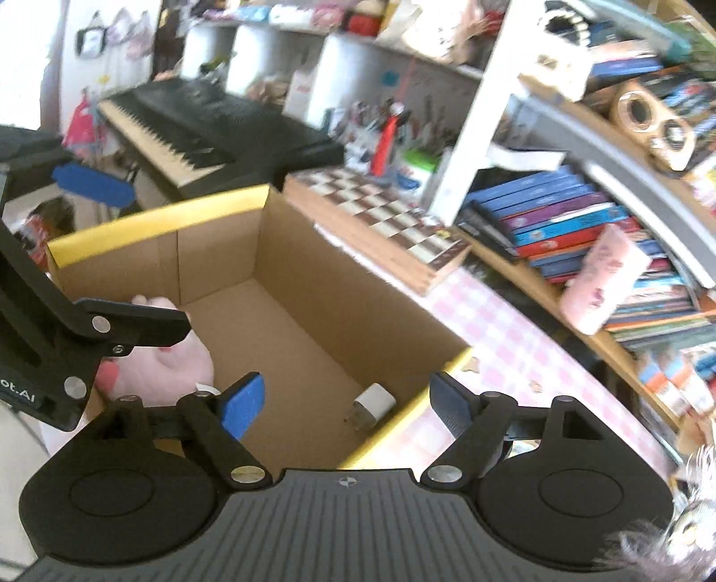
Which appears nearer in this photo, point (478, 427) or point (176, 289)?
point (478, 427)

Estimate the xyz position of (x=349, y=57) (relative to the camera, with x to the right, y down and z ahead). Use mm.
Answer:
(10, -569, 647)

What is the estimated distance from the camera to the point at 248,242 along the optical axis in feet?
1.074

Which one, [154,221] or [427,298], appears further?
[427,298]

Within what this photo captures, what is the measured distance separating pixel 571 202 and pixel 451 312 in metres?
0.288

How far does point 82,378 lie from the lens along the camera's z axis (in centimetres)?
7.3

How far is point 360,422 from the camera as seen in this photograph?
26.6 centimetres

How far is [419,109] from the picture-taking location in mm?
721

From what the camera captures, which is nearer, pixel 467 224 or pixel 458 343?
pixel 458 343

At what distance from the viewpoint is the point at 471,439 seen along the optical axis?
0.067 meters

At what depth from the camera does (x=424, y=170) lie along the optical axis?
0.591 m

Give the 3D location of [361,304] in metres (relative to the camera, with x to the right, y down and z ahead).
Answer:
(0.012, 0.006, 0.264)

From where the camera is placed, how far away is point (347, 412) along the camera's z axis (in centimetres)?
28.1

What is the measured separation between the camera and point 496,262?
51.0 cm

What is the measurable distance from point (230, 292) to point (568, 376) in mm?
471

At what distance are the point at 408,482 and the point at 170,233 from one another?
10.48 inches

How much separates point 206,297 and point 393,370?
0.677 ft

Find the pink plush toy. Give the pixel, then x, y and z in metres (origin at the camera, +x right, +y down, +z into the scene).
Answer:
[170, 363], at (-0.111, 0.042, 0.188)
